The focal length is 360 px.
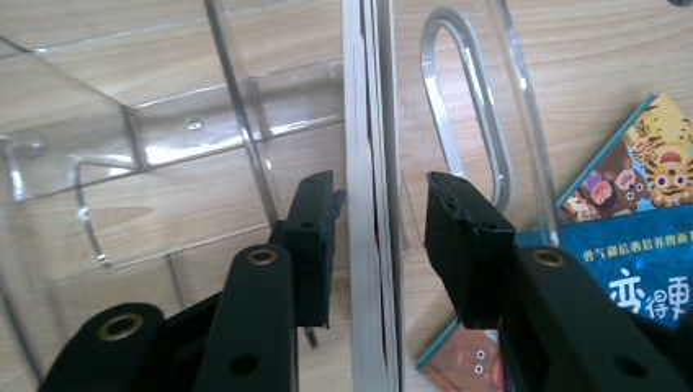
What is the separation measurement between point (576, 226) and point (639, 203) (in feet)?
0.197

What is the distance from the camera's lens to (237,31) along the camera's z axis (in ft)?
0.772

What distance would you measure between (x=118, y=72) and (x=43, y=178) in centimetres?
8.1

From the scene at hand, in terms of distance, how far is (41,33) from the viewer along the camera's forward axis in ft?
0.721

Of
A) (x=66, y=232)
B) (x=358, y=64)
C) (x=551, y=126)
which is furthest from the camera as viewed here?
(x=551, y=126)

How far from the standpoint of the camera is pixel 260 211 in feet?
0.780

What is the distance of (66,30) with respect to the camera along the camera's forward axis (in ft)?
0.727

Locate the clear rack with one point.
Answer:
(164, 123)

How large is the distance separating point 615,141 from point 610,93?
47 millimetres

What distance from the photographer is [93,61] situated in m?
0.224

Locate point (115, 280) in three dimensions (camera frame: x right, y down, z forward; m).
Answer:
(-0.148, 0.054, 0.226)

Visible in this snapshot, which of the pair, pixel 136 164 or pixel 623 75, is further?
pixel 623 75

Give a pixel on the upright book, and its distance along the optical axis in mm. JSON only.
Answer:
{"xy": [371, 203], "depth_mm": 107}

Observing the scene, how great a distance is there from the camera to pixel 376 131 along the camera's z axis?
0.360 ft

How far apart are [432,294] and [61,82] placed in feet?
0.923

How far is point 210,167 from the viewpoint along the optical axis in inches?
9.18

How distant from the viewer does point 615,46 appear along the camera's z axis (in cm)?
27.4

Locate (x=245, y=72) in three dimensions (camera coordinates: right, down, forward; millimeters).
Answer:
(-67, -82, 236)

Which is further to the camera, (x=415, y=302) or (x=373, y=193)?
(x=415, y=302)
